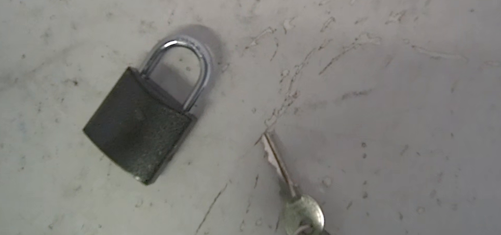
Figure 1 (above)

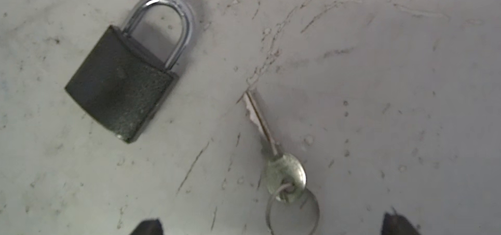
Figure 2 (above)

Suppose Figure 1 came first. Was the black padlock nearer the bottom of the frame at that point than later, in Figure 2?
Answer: yes
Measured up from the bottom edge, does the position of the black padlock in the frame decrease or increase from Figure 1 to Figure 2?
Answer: increase
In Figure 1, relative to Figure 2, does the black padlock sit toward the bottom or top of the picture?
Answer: bottom
